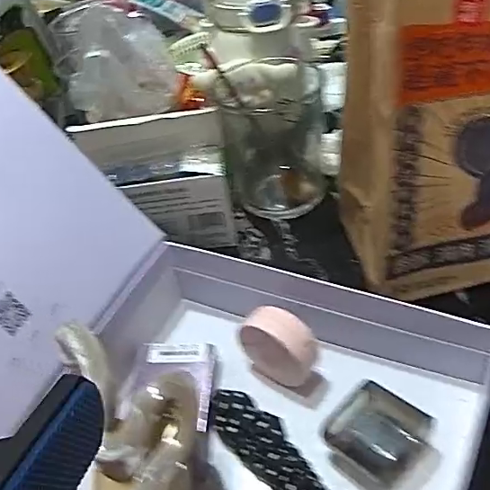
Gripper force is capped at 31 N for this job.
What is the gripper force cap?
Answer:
31 N
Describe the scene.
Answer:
An open pale lavender box holds a pink round object, a shiny dark square item, a black-and-white patterned item and a few other things. Behind it are a clear glass container, a brown paper bag with an orange band, and a clutter of other items.
Is the breadth of the pink round tin at (281, 346) smaller than 7 centimetres? (yes/no)
Answer:
yes
Tell me how far into the scene the pink round tin at (281, 346) sits, measured from the camera. (in cm)
Answer:
30
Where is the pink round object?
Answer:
The pink round object is inside the open pale box, next to a shiny dark square item.
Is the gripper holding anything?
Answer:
No held object is plain to see; a ridged black and blue part shows at the left edge, close to a shiny beige item.
